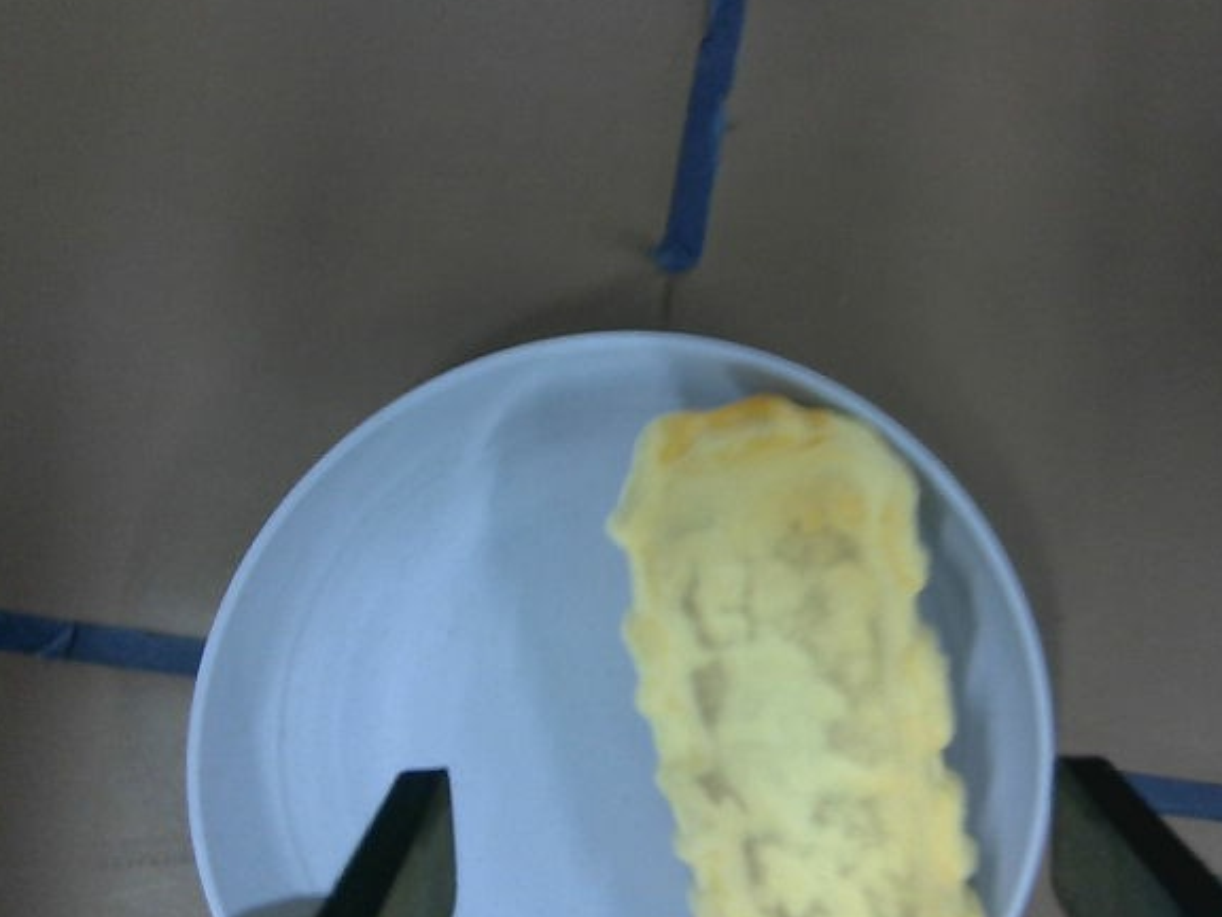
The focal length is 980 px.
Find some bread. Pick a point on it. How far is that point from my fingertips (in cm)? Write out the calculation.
Where the fingertips would meet: at (747, 789), depth ≈ 16.0 cm
Bread: at (792, 697), depth ≈ 20.5 cm
Forward = object depth - fingertip depth = 20.5 - 16.0 = 4.5 cm
Right of the fingertips ≈ 1.2 cm
Down from the fingertips ≈ -0.2 cm
Straight-line distance = sqrt(forward^2 + right^2 + down^2) = sqrt(4.5^2 + 1.2^2 + (-0.2)^2) = 4.7 cm
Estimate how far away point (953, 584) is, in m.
0.24
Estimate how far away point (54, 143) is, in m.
0.24
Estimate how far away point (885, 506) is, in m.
0.21
